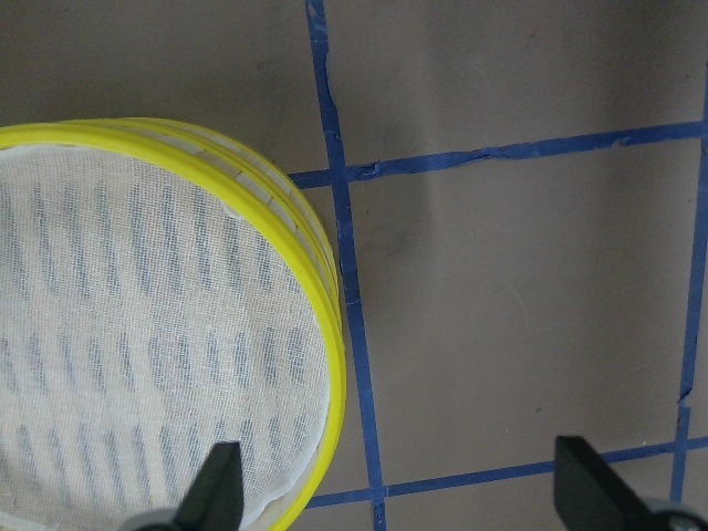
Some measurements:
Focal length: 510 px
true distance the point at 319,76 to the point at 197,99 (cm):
7.1
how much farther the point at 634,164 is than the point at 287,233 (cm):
12.0
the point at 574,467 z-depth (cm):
13.2
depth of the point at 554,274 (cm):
34.3
